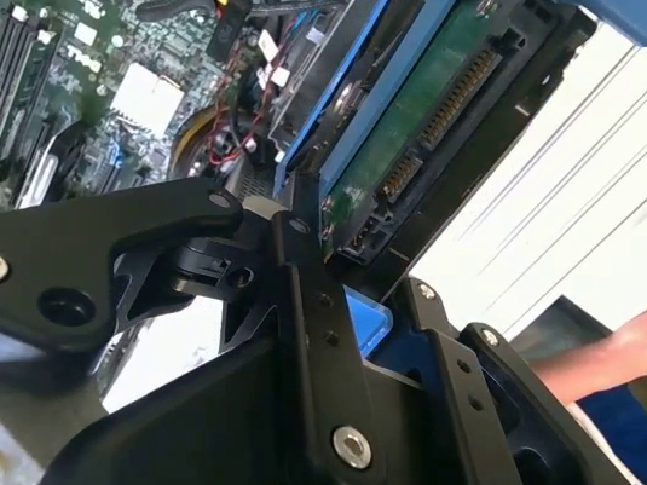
Question: Has the point at (81, 155) got more than 180 millimetres of space between it and the camera?
Answer: Yes.

Question: What distance separates the point at (423, 19) from the camera?
Answer: 126 millimetres.

Question: I'd like to know the distance between the point at (244, 186) and the point at (636, 126).
Answer: 353 millimetres.

Question: Length of the straight line joining the point at (81, 155) and the point at (479, 264)?
Answer: 393 millimetres.

Question: Is the point at (616, 347) farther from the camera than the point at (479, 264)?
Answer: Yes.

Question: The point at (636, 126) is how far from the camera?
Answer: 425 millimetres.

